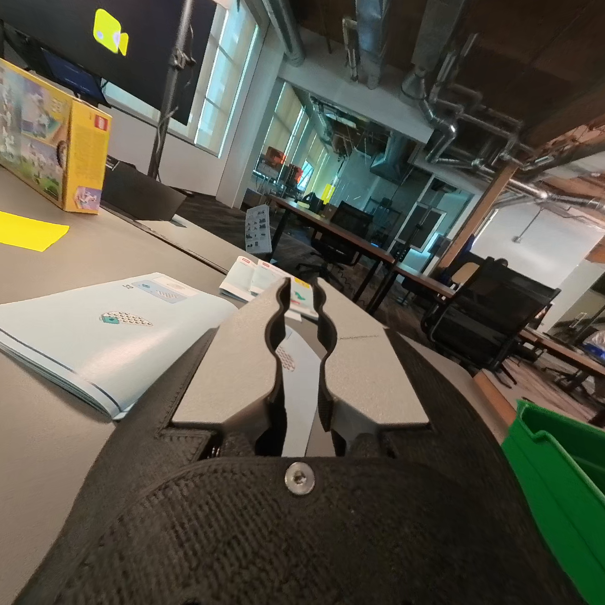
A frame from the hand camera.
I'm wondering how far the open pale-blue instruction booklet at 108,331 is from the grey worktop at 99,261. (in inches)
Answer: Approximately 5.4 inches
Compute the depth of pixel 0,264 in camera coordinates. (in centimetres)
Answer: Approximately 21.9 centimetres
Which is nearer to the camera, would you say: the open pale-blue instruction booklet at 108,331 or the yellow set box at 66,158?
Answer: The open pale-blue instruction booklet
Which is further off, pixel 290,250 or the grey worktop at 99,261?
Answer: Pixel 290,250
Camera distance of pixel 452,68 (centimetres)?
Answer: Approximately 314.9 centimetres
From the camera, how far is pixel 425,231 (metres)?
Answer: Approximately 1.829 metres
